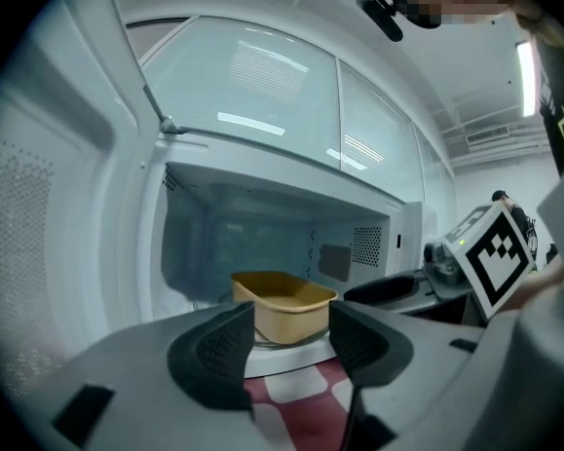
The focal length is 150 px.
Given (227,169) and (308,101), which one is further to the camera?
(308,101)

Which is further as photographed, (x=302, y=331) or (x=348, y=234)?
(x=348, y=234)

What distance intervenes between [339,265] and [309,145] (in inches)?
20.61

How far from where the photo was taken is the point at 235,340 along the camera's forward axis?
67 mm

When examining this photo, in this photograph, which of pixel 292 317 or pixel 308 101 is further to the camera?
pixel 308 101

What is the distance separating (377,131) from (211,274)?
1.19m

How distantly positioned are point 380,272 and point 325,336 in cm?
12.6

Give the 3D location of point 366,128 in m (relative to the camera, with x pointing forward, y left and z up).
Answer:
(0.736, -0.513, 0.615)

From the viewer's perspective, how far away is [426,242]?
17.5cm

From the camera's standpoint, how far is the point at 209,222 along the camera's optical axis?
1.132 feet

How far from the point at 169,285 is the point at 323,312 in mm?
209

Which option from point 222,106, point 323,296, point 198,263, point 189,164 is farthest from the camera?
point 222,106

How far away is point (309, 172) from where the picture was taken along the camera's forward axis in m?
0.14

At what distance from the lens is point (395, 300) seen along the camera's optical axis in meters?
0.10

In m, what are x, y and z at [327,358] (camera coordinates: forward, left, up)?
(0.141, -0.056, -0.170)

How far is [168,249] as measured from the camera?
16.9 cm

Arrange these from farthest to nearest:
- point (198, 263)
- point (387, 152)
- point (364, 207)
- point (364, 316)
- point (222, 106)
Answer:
point (387, 152) → point (222, 106) → point (198, 263) → point (364, 207) → point (364, 316)

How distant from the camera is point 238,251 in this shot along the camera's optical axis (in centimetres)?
37.6

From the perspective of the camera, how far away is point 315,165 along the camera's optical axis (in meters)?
0.14

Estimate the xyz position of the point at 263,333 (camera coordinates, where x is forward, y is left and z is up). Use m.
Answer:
(0.143, 0.023, -0.122)

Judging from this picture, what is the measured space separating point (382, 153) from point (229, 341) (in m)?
1.11

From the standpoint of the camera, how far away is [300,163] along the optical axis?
0.14m

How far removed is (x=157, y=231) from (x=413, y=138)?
188.0 cm
